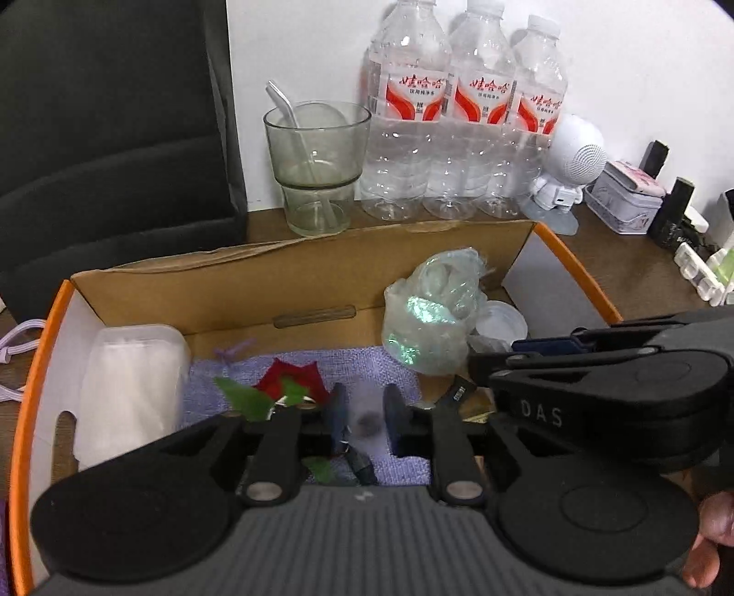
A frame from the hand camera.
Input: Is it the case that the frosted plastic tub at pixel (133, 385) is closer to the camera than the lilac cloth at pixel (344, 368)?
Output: yes
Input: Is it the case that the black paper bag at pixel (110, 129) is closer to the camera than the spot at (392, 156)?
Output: yes
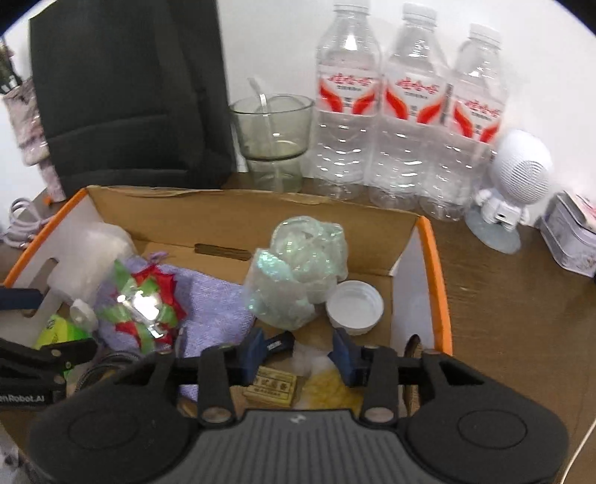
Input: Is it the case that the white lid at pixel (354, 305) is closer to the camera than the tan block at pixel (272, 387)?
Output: no
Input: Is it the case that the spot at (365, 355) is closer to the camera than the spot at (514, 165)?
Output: yes
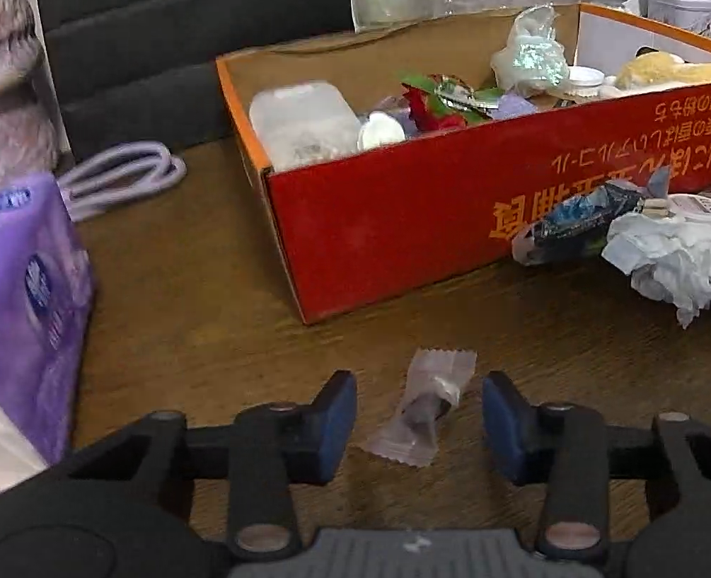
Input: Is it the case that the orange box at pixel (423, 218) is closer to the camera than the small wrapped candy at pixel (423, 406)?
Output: no
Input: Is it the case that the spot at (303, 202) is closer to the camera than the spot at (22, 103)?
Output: yes
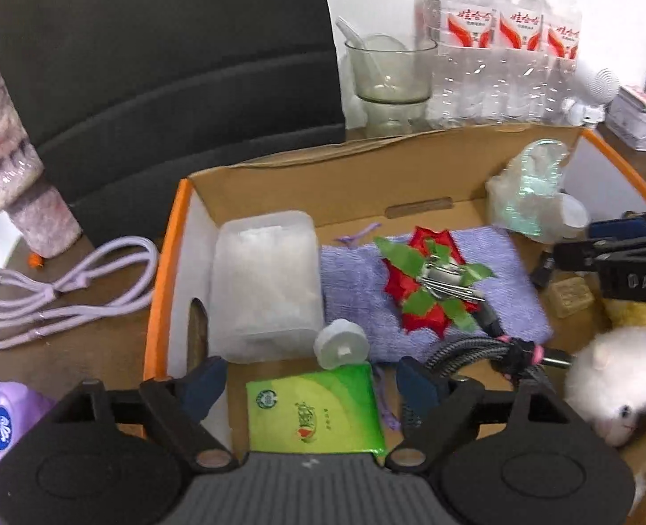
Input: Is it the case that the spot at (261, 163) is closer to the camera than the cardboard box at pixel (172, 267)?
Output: no
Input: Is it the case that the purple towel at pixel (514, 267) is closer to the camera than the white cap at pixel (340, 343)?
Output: no
